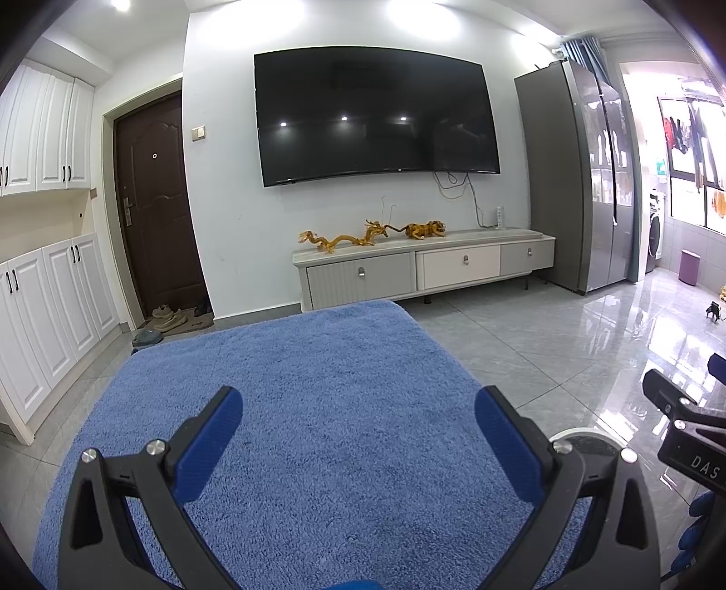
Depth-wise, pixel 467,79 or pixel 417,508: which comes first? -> pixel 417,508
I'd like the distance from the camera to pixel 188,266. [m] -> 2.02
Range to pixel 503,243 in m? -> 1.57
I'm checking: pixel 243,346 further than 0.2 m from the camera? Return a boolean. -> true
